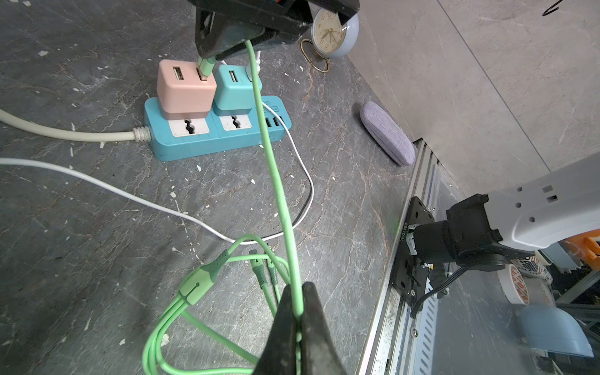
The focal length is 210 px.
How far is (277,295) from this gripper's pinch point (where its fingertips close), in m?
0.14

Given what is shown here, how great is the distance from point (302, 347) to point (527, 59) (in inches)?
24.47

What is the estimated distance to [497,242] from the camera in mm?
257

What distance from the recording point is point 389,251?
351 mm

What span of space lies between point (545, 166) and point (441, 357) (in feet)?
1.56

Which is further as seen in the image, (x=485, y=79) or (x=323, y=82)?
(x=485, y=79)

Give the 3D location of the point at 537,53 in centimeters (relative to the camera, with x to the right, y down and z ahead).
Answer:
(45.2, -22.2, 39.7)

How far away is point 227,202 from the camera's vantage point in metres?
0.23

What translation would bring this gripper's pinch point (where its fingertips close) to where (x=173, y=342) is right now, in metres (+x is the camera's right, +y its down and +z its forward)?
(-0.102, 0.073, 0.074)

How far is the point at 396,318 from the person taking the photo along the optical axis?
0.31 metres

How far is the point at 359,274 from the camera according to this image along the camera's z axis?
0.982 ft

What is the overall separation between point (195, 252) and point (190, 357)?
0.08 m

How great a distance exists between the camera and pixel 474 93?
479 millimetres

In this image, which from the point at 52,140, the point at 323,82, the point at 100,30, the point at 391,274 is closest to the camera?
the point at 52,140

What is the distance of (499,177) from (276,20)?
68.2 cm

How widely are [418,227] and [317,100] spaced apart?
27.8cm

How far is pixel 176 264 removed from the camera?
0.615 feet

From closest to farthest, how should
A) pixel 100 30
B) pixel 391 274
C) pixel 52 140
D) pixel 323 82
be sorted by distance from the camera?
pixel 52 140 → pixel 100 30 → pixel 391 274 → pixel 323 82

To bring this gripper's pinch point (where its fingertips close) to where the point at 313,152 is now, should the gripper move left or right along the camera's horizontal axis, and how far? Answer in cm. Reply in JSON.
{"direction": "right", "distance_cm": 2.3}

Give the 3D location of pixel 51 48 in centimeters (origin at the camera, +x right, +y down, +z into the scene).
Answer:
(-22.9, -11.2, 19.3)

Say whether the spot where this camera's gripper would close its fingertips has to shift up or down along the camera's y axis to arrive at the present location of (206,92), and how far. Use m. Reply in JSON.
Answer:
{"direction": "up", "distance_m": 0.122}

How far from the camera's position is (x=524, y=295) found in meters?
0.53

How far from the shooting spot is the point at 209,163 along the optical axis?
0.24m

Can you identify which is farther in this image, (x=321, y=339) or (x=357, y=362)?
(x=357, y=362)

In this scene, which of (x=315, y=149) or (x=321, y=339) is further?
(x=315, y=149)

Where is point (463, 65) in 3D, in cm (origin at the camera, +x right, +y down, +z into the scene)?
(36.3, -23.4, 46.3)

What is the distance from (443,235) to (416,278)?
7.8cm
